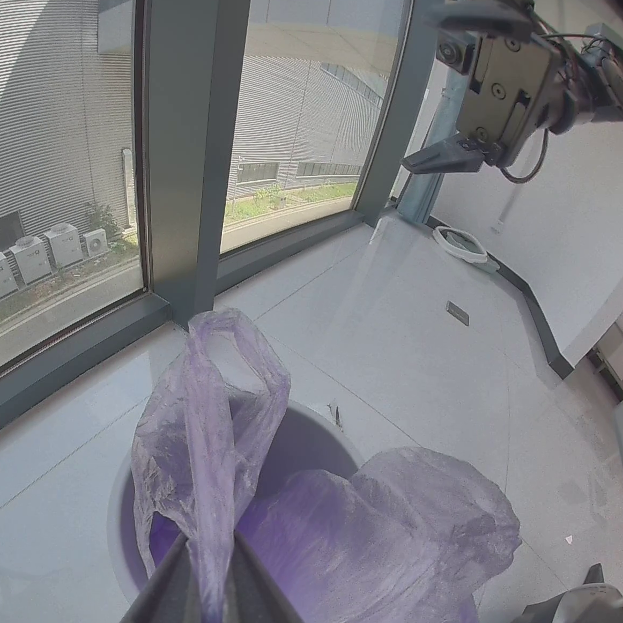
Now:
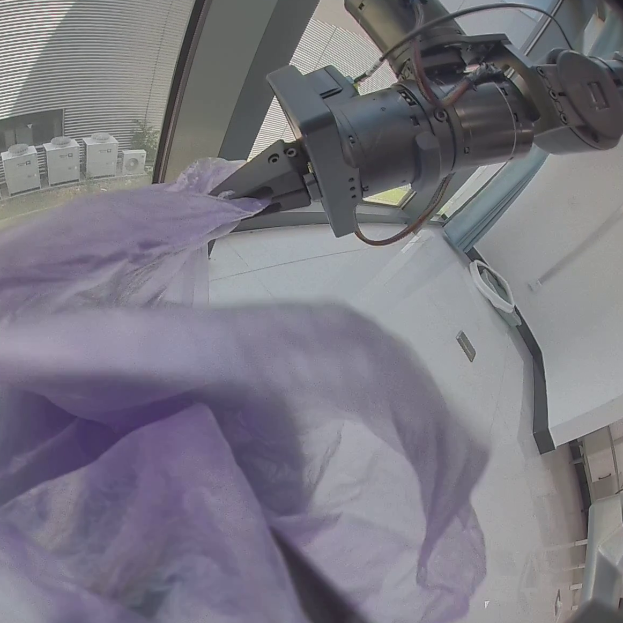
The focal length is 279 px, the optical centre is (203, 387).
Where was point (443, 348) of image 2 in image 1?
[437, 324]
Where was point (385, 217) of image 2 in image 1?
[342, 225]
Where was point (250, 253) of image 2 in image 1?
[241, 306]
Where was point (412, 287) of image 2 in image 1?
[387, 279]
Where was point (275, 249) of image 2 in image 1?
[261, 294]
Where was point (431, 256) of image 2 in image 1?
[395, 241]
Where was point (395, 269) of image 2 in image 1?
[367, 269]
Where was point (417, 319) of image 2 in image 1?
[403, 307]
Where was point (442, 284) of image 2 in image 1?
[413, 264]
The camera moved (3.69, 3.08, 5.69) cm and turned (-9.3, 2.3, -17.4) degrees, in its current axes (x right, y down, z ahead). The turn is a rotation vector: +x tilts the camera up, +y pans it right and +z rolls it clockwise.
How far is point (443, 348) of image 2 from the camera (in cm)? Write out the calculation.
Same point in image 1: (437, 324)
Lens distortion: too large to triangulate
Depth by eye ~ 75.9 cm
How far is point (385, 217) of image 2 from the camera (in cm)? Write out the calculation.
Same point in image 1: (342, 225)
Lens distortion: too large to triangulate
Depth by eye ~ 101.9 cm
